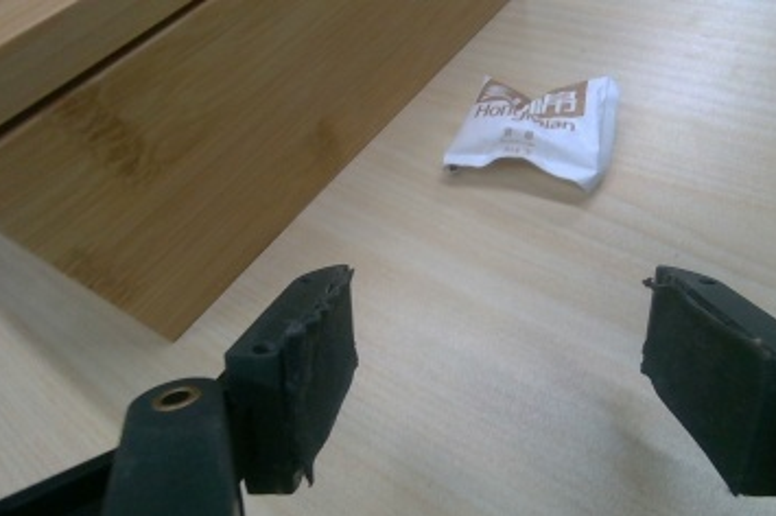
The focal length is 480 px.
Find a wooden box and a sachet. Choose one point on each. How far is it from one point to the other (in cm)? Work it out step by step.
Wooden box: pixel (191, 141), depth ≈ 13.1 cm
Sachet: pixel (536, 127), depth ≈ 16.3 cm
Offset across the image ≈ 10.2 cm
Depth offset = 16.3 - 13.1 = 3.2 cm
Straight-line distance = √(offset across the image² + depth offset²) = √(10.2² + 3.2²) = 10.7 cm
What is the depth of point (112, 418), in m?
0.143
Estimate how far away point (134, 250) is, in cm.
13.1
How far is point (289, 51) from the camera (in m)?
0.145
